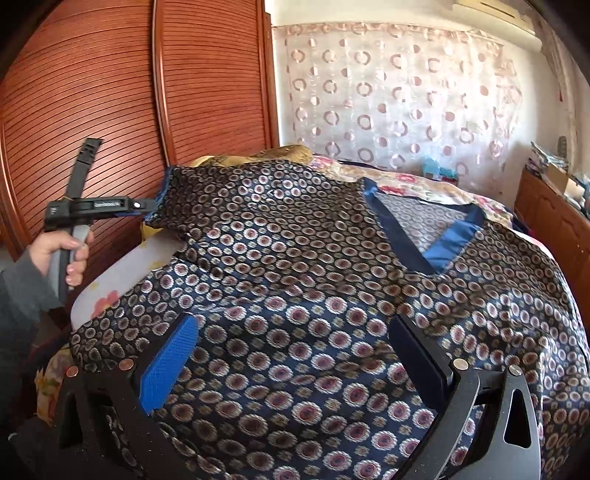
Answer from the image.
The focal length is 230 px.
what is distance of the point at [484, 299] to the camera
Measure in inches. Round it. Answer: Looks like 9 inches.
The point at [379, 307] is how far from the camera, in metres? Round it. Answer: Approximately 0.24 metres.
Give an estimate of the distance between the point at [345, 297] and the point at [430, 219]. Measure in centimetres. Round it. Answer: ~27 centimetres
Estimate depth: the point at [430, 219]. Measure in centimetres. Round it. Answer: It's 39 centimetres away.
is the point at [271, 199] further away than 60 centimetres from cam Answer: no
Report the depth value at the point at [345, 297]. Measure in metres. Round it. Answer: Maybe 0.25 metres.
